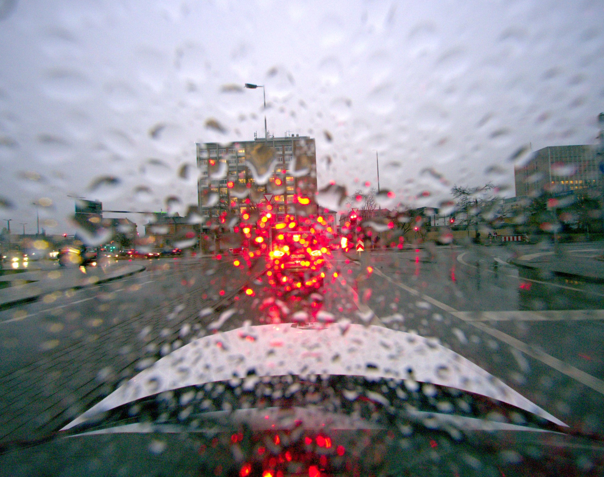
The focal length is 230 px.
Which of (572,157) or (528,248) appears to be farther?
(528,248)

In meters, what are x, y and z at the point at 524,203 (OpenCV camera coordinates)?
(8.61, -1.31, 8.92)

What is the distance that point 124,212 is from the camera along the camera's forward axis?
2312 cm

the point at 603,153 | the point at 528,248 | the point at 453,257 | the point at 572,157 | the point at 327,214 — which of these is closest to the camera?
the point at 603,153

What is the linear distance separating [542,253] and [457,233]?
50135 mm

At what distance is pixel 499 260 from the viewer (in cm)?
1257

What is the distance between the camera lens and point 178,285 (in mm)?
8137

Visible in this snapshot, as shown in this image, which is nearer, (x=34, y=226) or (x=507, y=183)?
(x=507, y=183)

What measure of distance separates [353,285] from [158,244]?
56.6 meters

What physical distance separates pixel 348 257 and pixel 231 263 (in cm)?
2113

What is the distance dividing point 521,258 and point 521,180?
20.0 feet

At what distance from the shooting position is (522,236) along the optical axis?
81.1 feet

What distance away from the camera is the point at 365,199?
18090 millimetres

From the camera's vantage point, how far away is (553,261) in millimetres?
10599

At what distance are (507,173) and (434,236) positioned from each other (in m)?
53.7

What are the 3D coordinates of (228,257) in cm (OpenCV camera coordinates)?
(-1090, 276, 3150)

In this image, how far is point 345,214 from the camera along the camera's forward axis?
15.4 metres

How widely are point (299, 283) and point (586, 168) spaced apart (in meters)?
10.6

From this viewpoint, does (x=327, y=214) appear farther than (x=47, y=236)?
No

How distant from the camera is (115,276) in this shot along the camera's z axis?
11698mm

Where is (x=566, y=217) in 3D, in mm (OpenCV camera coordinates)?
(9495, -703, 8234)

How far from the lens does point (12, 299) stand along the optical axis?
7112mm

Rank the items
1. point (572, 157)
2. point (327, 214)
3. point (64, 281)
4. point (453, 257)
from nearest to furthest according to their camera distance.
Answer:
point (572, 157), point (64, 281), point (453, 257), point (327, 214)
